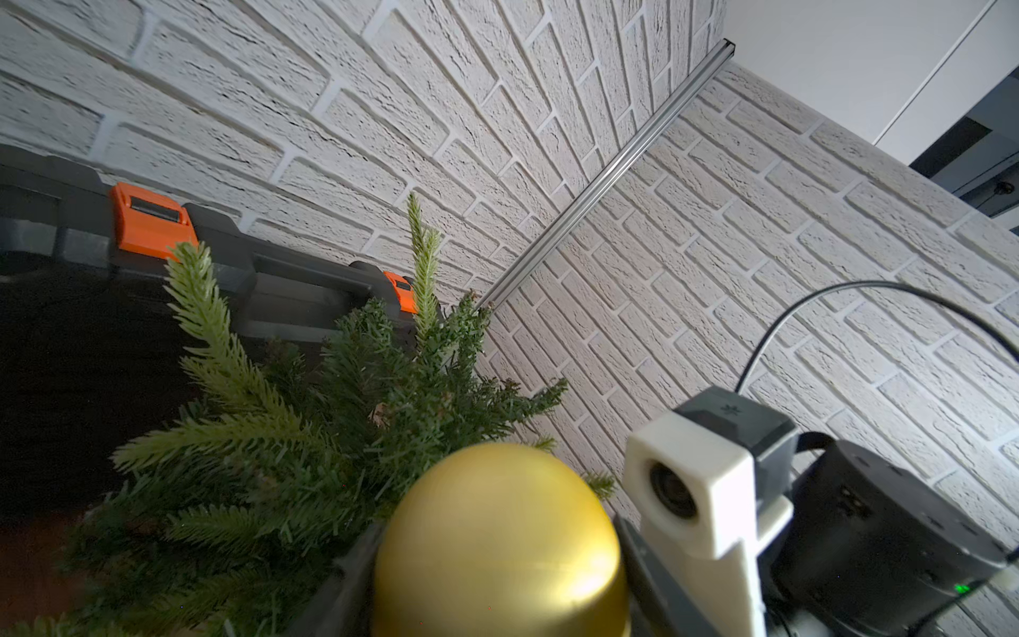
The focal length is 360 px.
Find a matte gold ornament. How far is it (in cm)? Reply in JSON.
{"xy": [500, 542], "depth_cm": 7.4}
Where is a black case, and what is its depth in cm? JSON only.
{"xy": [93, 381], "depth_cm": 22.9}
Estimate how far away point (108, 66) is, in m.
0.276
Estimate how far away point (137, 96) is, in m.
0.298
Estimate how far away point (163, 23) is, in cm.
27.9
